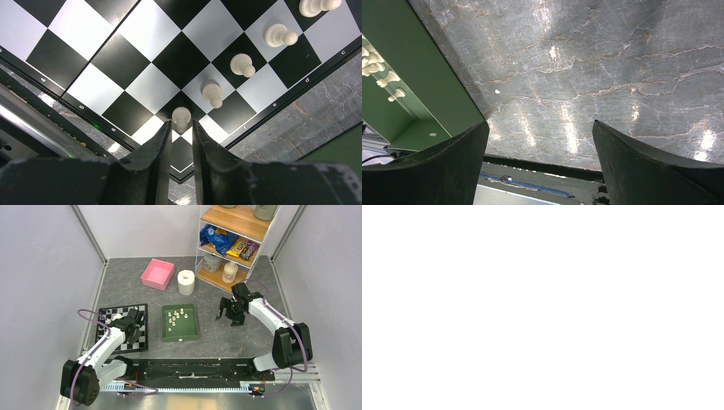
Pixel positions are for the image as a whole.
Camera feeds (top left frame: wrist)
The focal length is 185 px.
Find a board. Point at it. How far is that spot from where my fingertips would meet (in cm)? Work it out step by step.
Where the fingertips would meet: at (181, 126), depth ≈ 14.9 cm
Board: at (136, 43), depth ≈ 13.1 cm
Ahead = object depth − fingertip depth = 13.1 − 14.9 = -1.8 cm
Right of the fingertips ≈ -3.2 cm
Down from the fingertips ≈ -6.1 cm
Straight-line distance = √(ahead² + right² + down²) = √((-1.8)² + (-3.2)² + (-6.1)²) = 7.1 cm
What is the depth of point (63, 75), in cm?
13.8
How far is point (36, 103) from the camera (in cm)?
18.2
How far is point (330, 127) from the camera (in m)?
0.195
